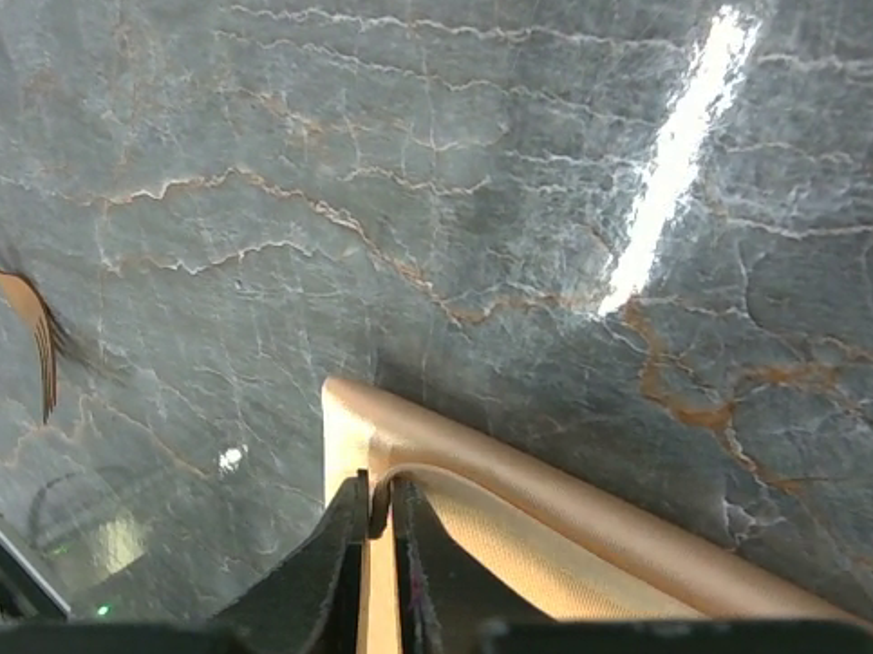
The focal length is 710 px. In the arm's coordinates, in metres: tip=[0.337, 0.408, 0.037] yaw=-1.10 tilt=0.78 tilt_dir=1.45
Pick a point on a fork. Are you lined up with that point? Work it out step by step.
Fork: pixel (22, 295)
Going straight down, the gripper lands at: (381, 494)
Gap right in the image ~ -0.199 m
Gap up in the image ~ -0.002 m
Image right, in the arm's axes = (cos(yaw), sin(yaw)) = (cos(-1.10), sin(-1.10)) = (0.454, -0.891)
Image up, in the arm's axes = (-sin(yaw), cos(yaw)) = (0.891, 0.454)
Move = gap right * image right + gap up * image up = -0.199 * (0.454, -0.891) + (-0.002) * (0.891, 0.454) = (-0.092, 0.176) m
Target = tip + move = (0.337, 0.408) + (-0.092, 0.176) = (0.245, 0.584) m
Length of the move = sqrt((-0.092)**2 + 0.176**2) = 0.199 m
Lined up (within 0.02 m)? 0.199 >= 0.02, so no
